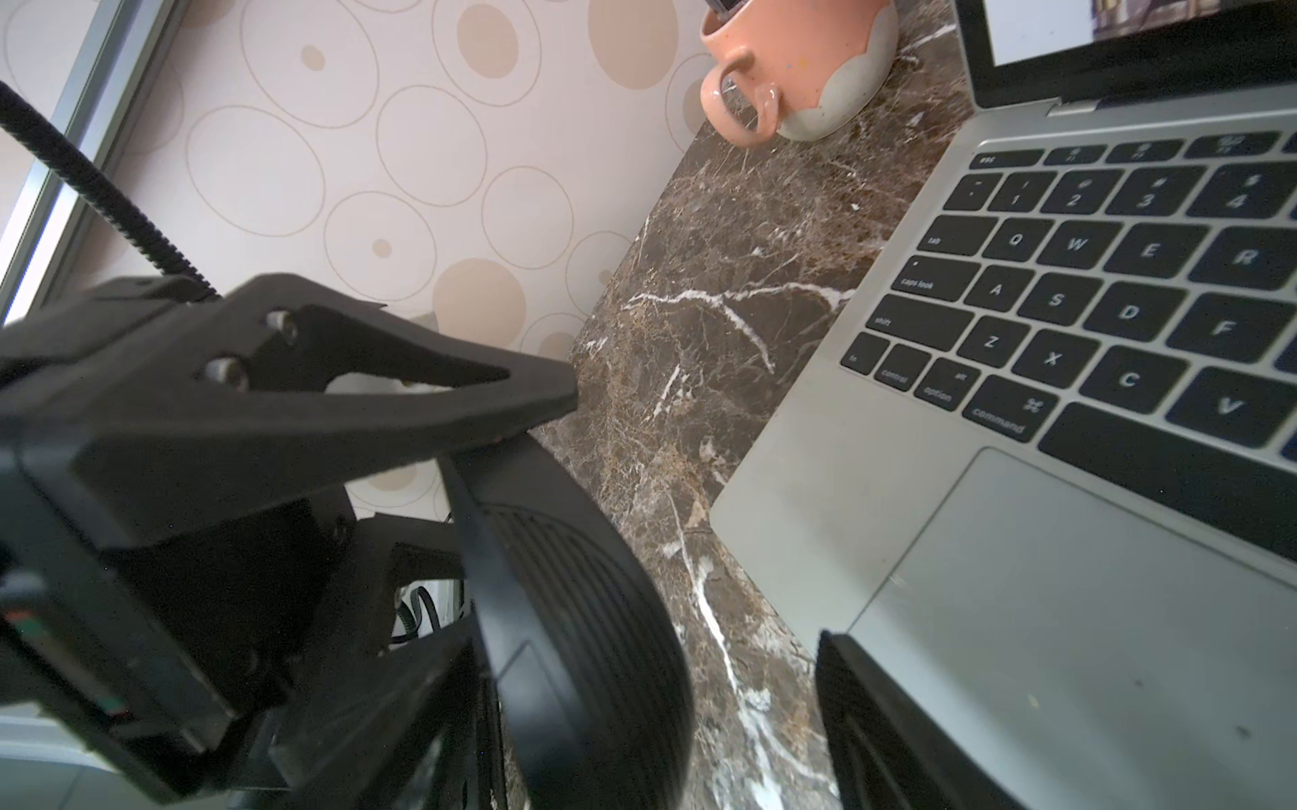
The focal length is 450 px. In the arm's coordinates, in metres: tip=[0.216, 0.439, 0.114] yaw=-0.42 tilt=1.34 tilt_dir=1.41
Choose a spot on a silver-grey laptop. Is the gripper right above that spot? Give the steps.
Silver-grey laptop: at (1010, 493)
Spot straight below the gripper: (649, 661)
Gap right in the picture ~ 0.063 m
Gap up in the picture ~ 0.047 m
Picture right, in the arm's axes = (cos(yaw), sin(yaw)) = (cos(-0.42), sin(-0.42)) = (0.913, -0.408)
Picture up, in the arm's axes = (-sin(yaw), cos(yaw)) = (0.408, 0.913)
Move = gap right * picture right + gap up * picture up = 0.063 * (0.913, -0.408) + 0.047 * (0.408, 0.913) = (0.077, 0.017) m
Goal = tip + move = (0.216, 0.439) + (0.077, 0.017) = (0.293, 0.456) m
Length of the move = sqrt(0.077**2 + 0.017**2) = 0.079 m
Lined up (within 0.02 m)? 0.079 >= 0.02, so no
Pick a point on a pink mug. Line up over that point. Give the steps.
Pink mug: at (808, 55)
Spot straight below the gripper: (649, 661)
Gap right in the picture ~ 0.091 m
Gap up in the picture ~ 0.276 m
Picture right, in the arm's axes = (cos(yaw), sin(yaw)) = (cos(-0.42), sin(-0.42)) = (0.913, -0.408)
Picture up, in the arm's axes = (-sin(yaw), cos(yaw)) = (0.408, 0.913)
Move = gap right * picture right + gap up * picture up = 0.091 * (0.913, -0.408) + 0.276 * (0.408, 0.913) = (0.196, 0.215) m
Goal = tip + move = (0.216, 0.439) + (0.196, 0.215) = (0.412, 0.654) m
Length of the move = sqrt(0.196**2 + 0.215**2) = 0.291 m
Lined up to begin with (within 0.02 m)? 0.291 >= 0.02, so no
